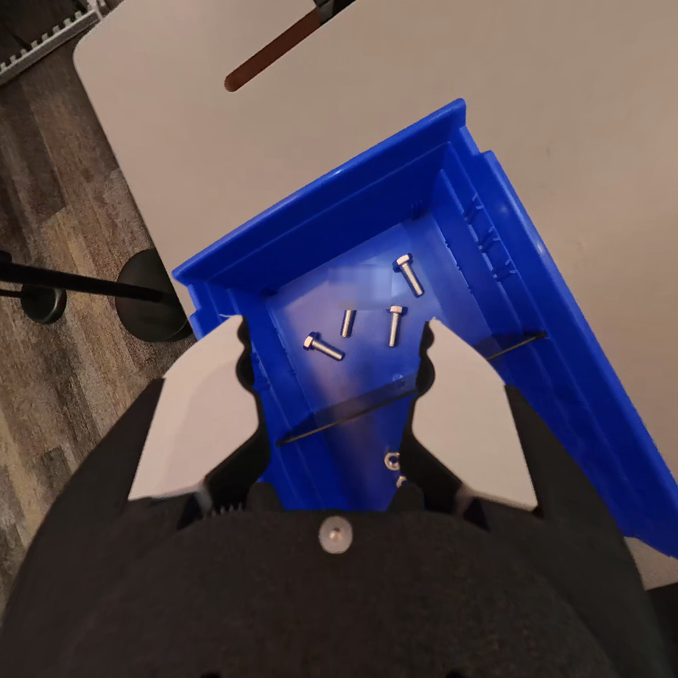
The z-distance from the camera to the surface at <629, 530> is 187 millimetres.
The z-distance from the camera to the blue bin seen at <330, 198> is 192 millimetres.
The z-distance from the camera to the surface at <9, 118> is 1361 millimetres.
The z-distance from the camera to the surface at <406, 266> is 252 millimetres.
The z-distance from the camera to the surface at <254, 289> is 271 millimetres.
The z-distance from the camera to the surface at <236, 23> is 299 millimetres.
